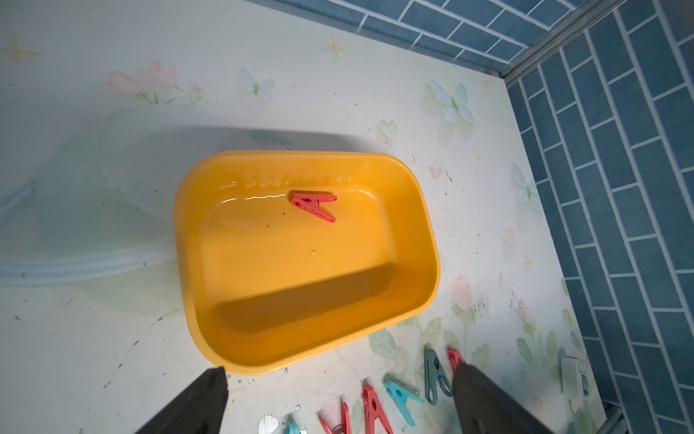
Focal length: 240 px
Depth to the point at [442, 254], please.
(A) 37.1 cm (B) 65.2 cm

(A) 37.1 cm

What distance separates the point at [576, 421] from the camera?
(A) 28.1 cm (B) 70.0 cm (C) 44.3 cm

(C) 44.3 cm

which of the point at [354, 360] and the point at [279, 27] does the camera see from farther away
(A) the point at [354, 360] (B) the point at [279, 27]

(B) the point at [279, 27]

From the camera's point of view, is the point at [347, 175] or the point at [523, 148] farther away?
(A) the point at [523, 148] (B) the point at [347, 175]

(A) the point at [523, 148]

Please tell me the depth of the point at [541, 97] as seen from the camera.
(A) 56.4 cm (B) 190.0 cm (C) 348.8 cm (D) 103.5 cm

(A) 56.4 cm

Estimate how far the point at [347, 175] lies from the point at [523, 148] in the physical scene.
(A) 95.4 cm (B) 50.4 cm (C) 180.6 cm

(B) 50.4 cm

